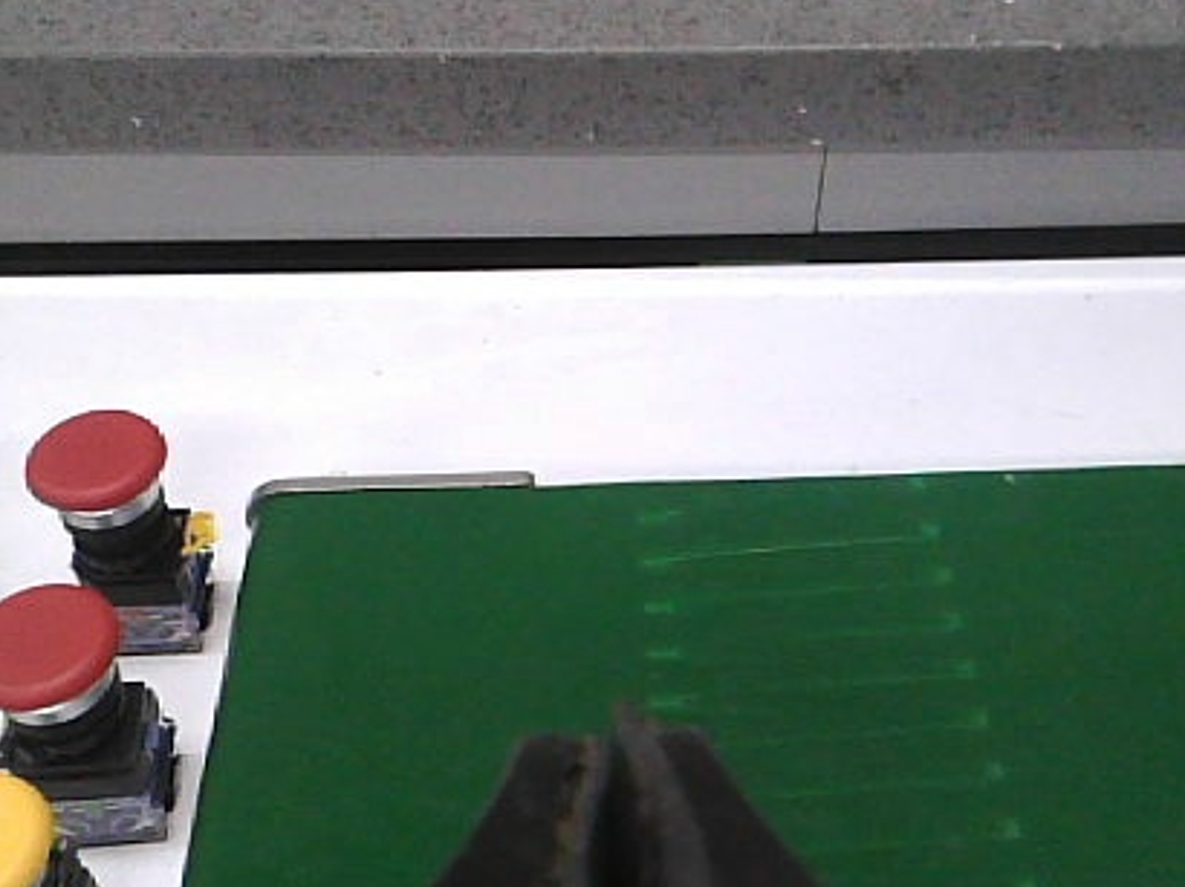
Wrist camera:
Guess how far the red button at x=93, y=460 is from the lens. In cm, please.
39.3 cm or so.
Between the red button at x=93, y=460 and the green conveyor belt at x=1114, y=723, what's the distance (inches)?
About 10.8 in, straight-line.
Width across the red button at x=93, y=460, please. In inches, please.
1.5 in wide.
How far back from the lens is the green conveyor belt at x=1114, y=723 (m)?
That's 0.335 m.
